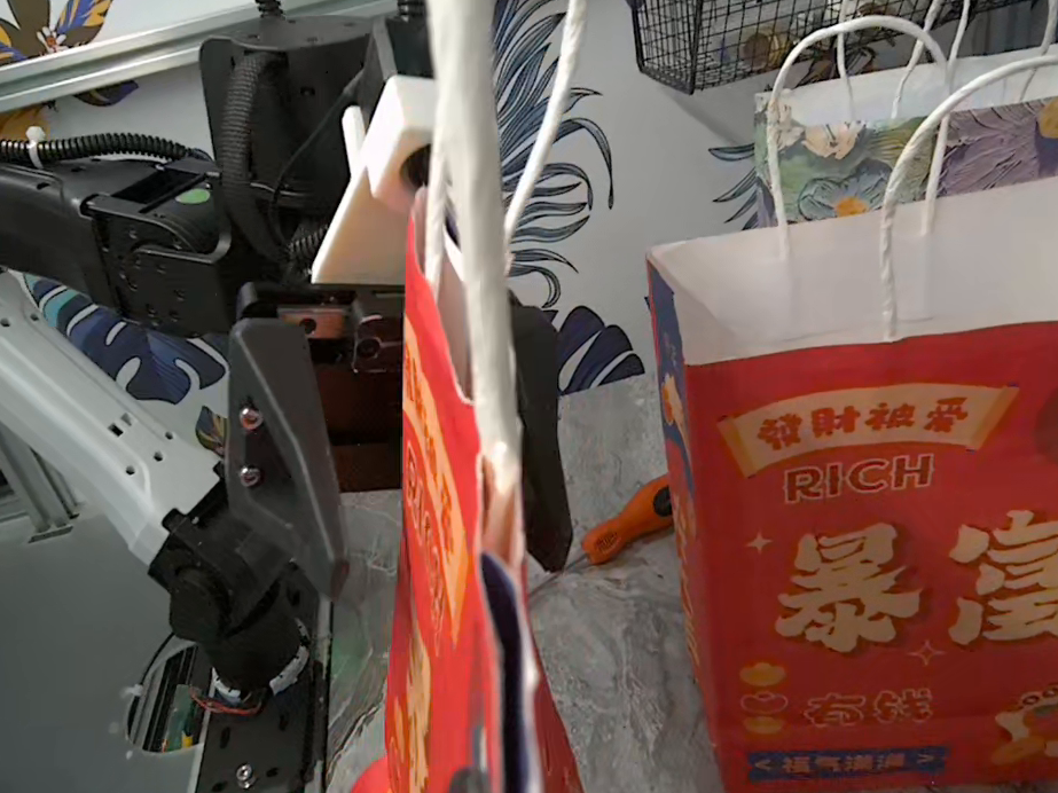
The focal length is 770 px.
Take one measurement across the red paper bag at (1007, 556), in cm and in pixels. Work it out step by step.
Real span ~ 27.9 cm
Edge pixels: (972, 194), (1029, 778)
Span in pixels = sqrt((1029 - 972)**2 + (778 - 194)**2) = 587 px
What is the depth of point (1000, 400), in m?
0.289
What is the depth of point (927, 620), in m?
0.351
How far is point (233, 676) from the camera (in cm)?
52.5
